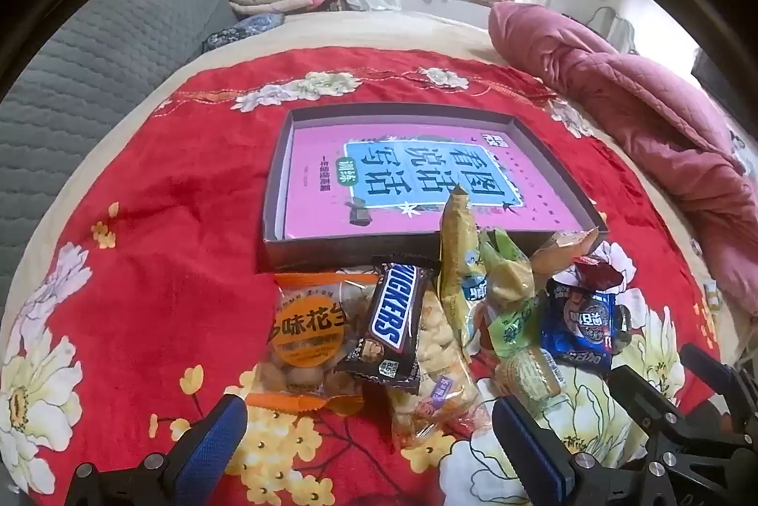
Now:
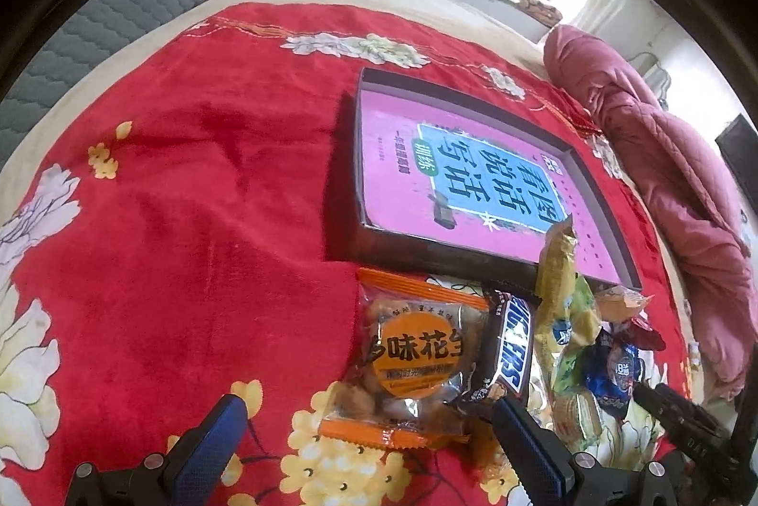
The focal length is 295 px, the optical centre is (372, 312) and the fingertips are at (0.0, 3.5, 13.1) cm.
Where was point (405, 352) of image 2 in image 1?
[294, 328]
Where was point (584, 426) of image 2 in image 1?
[529, 385]
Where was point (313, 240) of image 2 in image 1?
[246, 263]
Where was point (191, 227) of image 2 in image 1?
[163, 273]
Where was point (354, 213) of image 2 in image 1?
[263, 234]
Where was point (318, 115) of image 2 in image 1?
[254, 164]
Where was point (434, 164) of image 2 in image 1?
[355, 175]
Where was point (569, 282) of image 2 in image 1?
[468, 238]
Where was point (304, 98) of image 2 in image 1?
[244, 152]
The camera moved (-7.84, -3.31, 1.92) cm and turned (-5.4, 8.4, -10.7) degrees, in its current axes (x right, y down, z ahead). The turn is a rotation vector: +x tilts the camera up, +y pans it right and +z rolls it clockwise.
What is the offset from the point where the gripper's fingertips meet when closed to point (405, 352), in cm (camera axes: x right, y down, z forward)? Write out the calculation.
In image 1: (294, 328)
Lens distortion: small
With the camera's turn undone = (294, 328) rotated by (5.4, -8.4, 10.7) degrees = (246, 281)
Parallax in x = 246 - 405 = -159 px
Pixels from centre = 246 - 372 = -126 px
Depth = (focal length * move right - pixels from centre * move ahead) / parallax = (295 * (-7.84) - (-126) * 1.92) / (-159) = (-2312.8 - (-241.92)) / (-159) = -2070.88 / (-159) = 13.0 cm
Right of the camera = (x - centre x) * depth / focal length = (405 - 372) * 13.0 / 295 = 1.5 cm
Down from the camera = (y - centre y) * depth / focal length = (352 - 312) * 13.0 / 295 = 1.8 cm
From the fingertips = (right, down, depth) - fingertips = (1.5, 1.8, 13.0) - (0.0, 3.5, 13.1) = (1.5, -1.7, -0.1) cm
Would the fingertips close on that exact spot? maybe
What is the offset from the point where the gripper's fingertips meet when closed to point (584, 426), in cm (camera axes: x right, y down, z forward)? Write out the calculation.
In image 1: (529, 385)
Lens distortion: too large to triangulate
Estimated depth: about 14.4 cm
Right of the camera: about 13.8 cm
Down from the camera: about 7.4 cm
From the fingertips = (right, down, depth) - fingertips = (13.8, 7.4, 14.4) - (0.0, 3.5, 13.1) = (13.8, 3.9, 1.3) cm
Would the fingertips close on that exact spot? no
